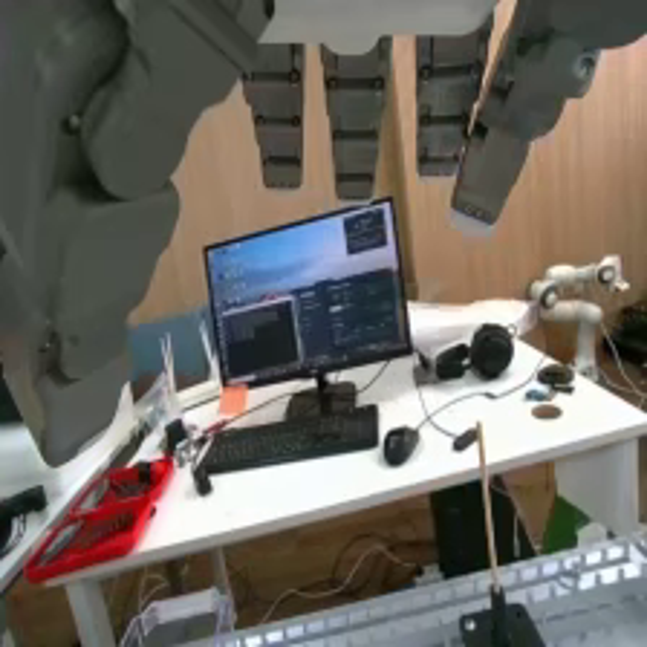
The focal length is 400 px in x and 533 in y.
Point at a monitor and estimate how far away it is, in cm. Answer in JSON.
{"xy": [313, 298], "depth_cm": 109.1}
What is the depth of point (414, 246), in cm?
254.2
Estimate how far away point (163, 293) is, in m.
2.696
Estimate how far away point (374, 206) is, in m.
1.052
